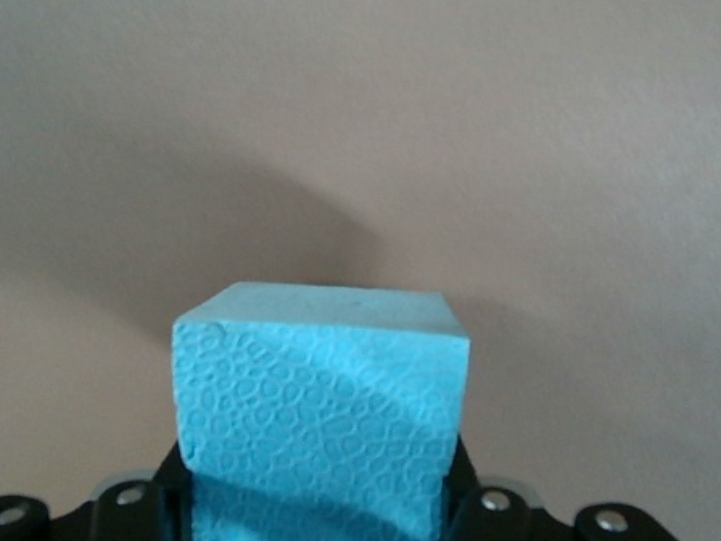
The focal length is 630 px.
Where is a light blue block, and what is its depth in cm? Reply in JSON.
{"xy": [317, 395], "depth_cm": 12.5}
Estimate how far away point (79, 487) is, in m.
0.250
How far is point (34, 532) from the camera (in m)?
0.105
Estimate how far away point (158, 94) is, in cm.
21.0
